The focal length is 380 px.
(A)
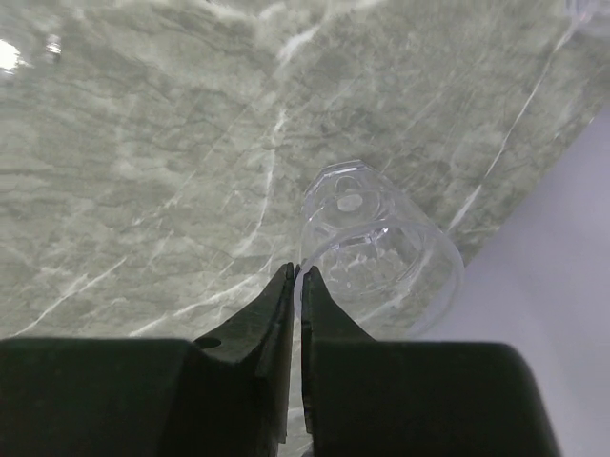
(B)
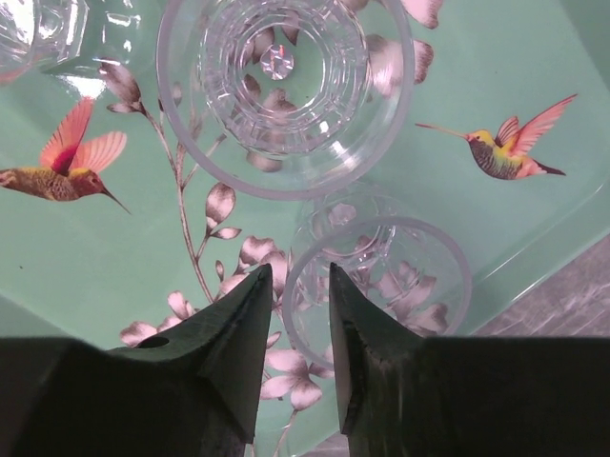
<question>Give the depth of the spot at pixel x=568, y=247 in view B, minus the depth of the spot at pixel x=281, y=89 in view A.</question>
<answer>3.0 cm</answer>
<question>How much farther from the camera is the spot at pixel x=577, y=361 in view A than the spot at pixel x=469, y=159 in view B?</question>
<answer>3.5 cm</answer>
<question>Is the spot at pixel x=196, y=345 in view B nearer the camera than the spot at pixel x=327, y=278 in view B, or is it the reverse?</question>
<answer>the spot at pixel x=196, y=345 in view B</answer>
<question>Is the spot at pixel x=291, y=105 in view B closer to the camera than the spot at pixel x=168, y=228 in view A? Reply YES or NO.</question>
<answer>YES</answer>
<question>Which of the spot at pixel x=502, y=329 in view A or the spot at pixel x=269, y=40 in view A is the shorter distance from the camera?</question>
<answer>the spot at pixel x=269, y=40 in view A</answer>
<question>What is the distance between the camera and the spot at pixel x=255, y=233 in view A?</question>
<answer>20.5 cm</answer>
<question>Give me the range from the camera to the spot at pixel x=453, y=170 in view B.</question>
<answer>18.3 cm</answer>
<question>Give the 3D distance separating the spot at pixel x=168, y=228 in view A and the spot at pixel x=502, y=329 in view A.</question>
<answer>22.4 cm</answer>
